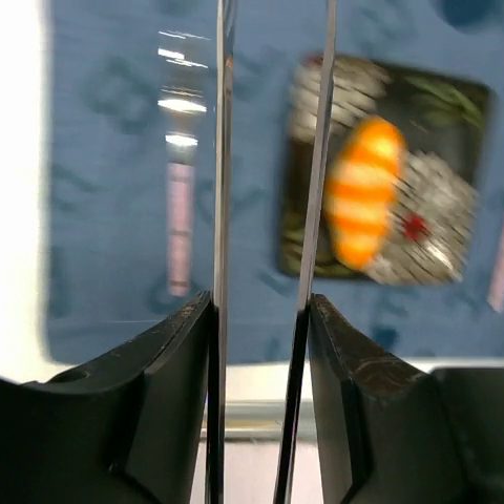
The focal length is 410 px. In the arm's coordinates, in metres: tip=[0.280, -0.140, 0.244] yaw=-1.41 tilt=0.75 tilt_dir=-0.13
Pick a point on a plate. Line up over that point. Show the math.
Plate: pixel (441, 105)
Going straight down, the gripper lands at: (204, 233)
Error right in the picture ~ 0.215 m
Error up in the picture ~ 0.114 m
Picture right, in the arm's axes = (cos(yaw), sin(yaw)) = (cos(-1.41), sin(-1.41)) = (0.160, -0.987)
Picture up, in the arm's axes = (-sin(yaw), cos(yaw)) = (0.987, 0.160)
Move = error right * picture right + error up * picture up = 0.215 * (0.160, -0.987) + 0.114 * (0.987, 0.160) = (0.147, -0.194) m
Goal = tip + move = (0.280, -0.140) + (0.147, -0.194) = (0.427, -0.334) m
Distance to move = sqrt(0.147**2 + (-0.194)**2) = 0.243 m
Lined up before the move (within 0.02 m)? 0.243 >= 0.02, so no
